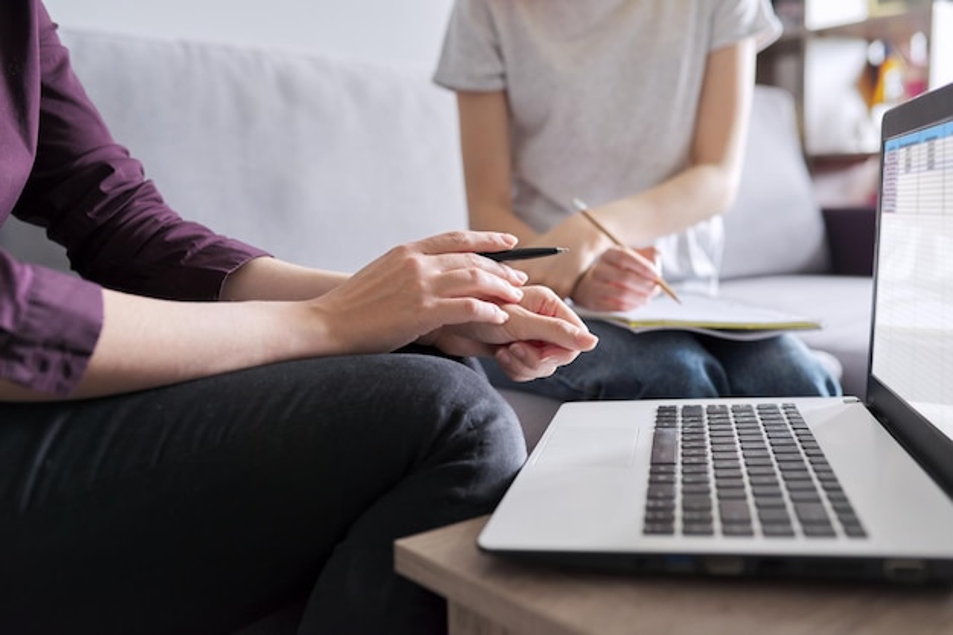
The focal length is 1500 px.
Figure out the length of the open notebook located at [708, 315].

24 cm

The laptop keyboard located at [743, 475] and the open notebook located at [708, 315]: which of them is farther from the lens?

the open notebook

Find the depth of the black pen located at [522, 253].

121 cm

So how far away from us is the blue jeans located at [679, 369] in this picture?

146 cm

